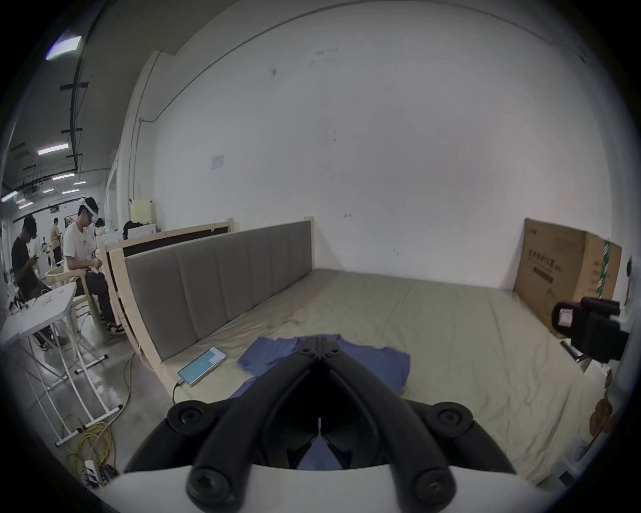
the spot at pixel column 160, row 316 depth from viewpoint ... 420 mm
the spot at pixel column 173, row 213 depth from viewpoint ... 2195 mm
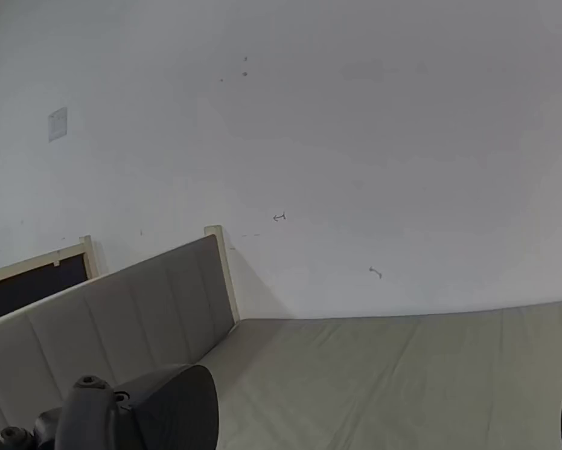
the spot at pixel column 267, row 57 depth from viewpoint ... 1180 mm
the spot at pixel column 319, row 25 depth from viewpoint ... 1085 mm
